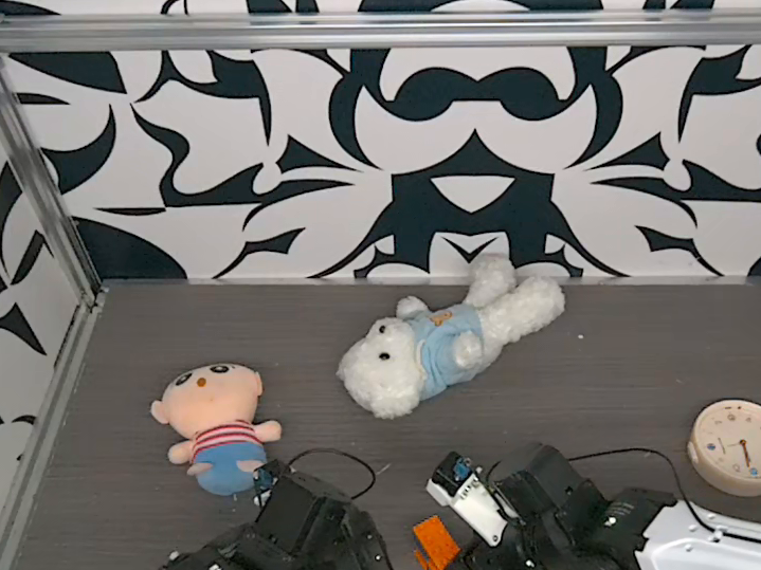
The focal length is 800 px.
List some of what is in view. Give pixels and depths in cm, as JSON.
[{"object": "white teddy bear blue shirt", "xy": [398, 361], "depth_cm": 102.6}, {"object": "plush doll striped shirt", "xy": [216, 405], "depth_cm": 98.2}]
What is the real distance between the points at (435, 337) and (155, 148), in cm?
46.5
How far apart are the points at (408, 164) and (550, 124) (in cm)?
20.3
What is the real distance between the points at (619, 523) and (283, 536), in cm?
26.8
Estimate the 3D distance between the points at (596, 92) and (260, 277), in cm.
56.1
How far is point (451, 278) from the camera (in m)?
1.25
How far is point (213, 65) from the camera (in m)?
1.00
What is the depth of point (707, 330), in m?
1.24
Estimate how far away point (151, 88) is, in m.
1.02
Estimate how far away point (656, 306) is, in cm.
123.1
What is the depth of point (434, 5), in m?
0.94
